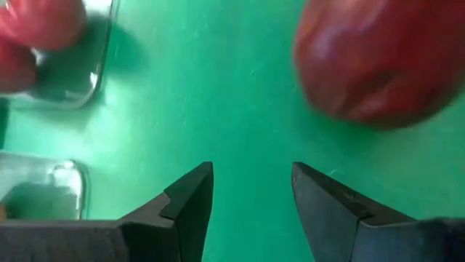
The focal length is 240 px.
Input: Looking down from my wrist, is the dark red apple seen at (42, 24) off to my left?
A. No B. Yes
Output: B. Yes
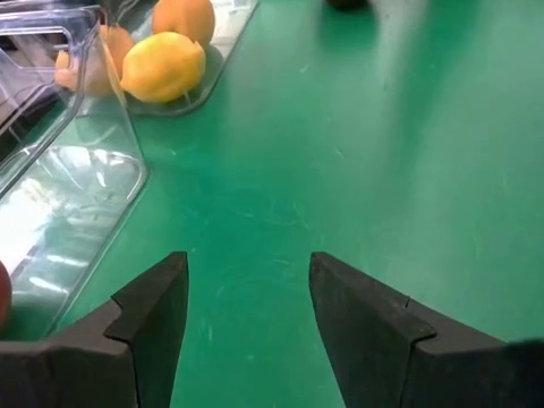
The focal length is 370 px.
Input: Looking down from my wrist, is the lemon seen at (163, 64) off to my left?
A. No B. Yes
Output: B. Yes
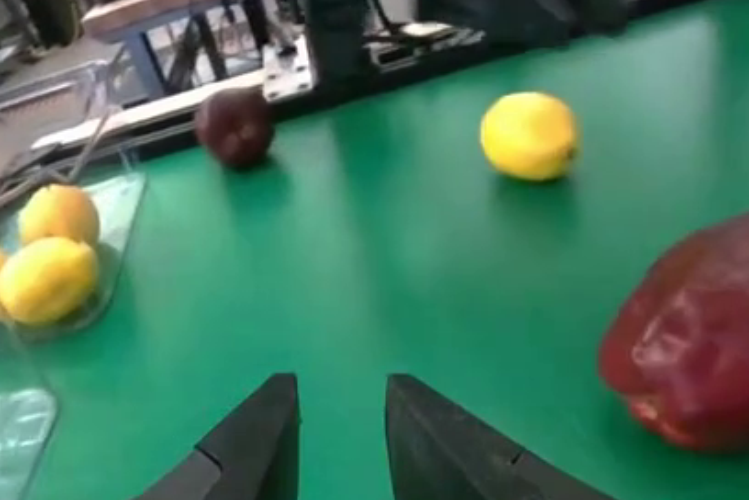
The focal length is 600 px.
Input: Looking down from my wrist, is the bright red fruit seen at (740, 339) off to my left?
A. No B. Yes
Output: A. No
